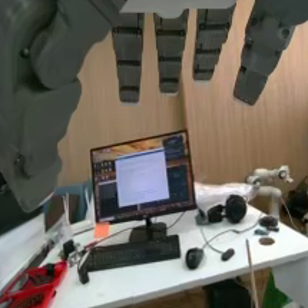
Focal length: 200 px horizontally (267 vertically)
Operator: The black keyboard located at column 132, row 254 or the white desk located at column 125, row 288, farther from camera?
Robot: black keyboard
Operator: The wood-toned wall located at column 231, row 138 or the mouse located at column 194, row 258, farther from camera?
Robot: wood-toned wall
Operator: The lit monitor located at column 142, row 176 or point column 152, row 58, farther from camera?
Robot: point column 152, row 58
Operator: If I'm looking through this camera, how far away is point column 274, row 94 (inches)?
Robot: 106.6
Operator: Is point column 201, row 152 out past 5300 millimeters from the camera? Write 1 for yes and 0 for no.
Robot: 0
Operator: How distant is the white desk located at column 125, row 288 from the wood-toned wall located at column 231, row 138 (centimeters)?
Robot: 226.2
